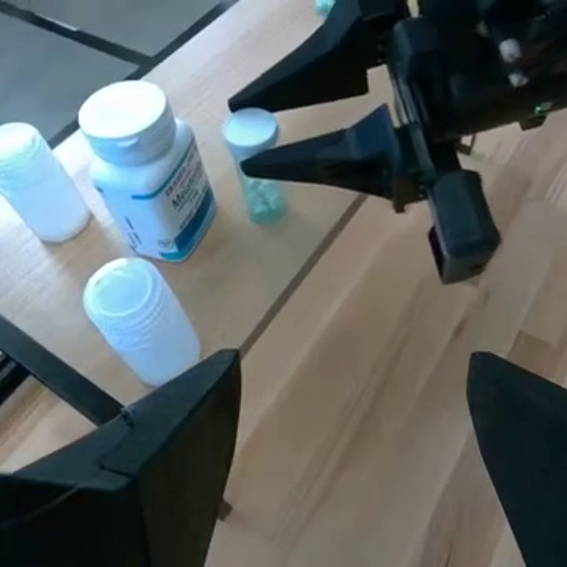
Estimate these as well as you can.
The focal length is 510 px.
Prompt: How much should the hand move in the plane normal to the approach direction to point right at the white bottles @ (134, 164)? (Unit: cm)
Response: 9.2cm to the left and 3.0cm up

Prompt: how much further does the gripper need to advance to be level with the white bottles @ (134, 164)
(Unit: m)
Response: 0.134m

